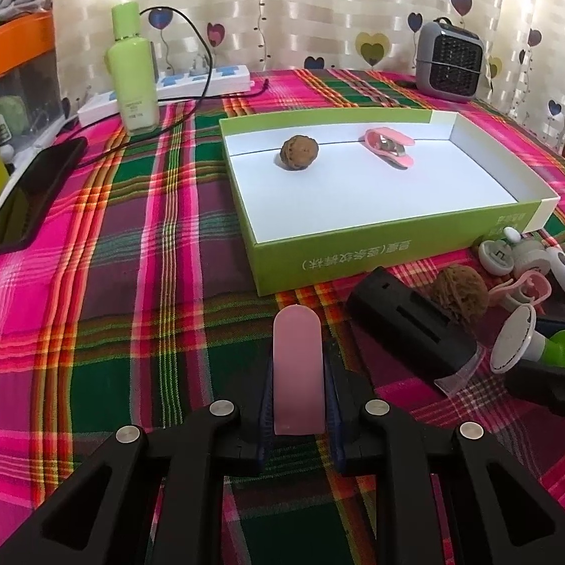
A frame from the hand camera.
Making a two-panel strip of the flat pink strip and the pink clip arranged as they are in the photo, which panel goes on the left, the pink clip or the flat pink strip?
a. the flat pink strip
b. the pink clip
a. the flat pink strip
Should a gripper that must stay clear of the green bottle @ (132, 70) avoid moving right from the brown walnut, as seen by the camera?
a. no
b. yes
a. no
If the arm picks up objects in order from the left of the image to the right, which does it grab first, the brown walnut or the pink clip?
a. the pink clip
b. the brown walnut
b. the brown walnut
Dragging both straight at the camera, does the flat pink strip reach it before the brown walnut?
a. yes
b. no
a. yes
